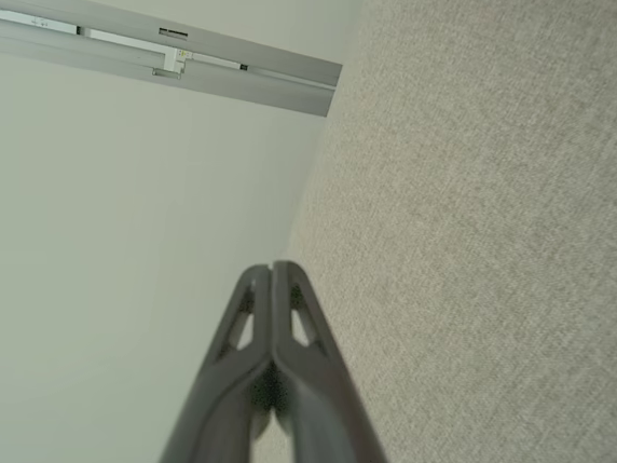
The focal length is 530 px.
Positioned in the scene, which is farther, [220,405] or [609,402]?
[609,402]

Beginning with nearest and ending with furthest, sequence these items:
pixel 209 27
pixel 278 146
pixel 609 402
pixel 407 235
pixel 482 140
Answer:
1. pixel 609 402
2. pixel 482 140
3. pixel 407 235
4. pixel 209 27
5. pixel 278 146

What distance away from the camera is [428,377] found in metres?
0.231

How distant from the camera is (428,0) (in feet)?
0.930

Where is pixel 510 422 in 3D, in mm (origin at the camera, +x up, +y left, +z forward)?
(-65, -69, 188)

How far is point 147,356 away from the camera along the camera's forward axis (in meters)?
0.905

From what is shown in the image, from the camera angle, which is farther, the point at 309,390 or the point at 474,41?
the point at 474,41

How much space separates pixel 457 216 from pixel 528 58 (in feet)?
0.214

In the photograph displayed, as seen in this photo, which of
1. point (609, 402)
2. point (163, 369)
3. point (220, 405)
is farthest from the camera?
point (163, 369)

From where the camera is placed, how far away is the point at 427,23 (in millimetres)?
281

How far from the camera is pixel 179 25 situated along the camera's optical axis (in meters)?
0.650

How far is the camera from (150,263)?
81.1 centimetres

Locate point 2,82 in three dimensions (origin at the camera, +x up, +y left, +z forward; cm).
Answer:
(18.7, 38.3, 62.9)

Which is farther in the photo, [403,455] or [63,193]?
[63,193]

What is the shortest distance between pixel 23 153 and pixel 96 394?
1.539 feet

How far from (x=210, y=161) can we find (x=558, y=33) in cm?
59.9

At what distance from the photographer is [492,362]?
0.198 meters

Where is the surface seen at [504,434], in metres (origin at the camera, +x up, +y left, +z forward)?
(-0.070, -0.067, 0.189)

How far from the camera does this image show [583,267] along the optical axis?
0.562ft

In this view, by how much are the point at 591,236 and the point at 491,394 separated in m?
0.066

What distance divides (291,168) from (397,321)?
0.542 metres

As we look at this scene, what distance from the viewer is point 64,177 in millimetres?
711

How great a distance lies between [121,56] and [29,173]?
20.9 cm
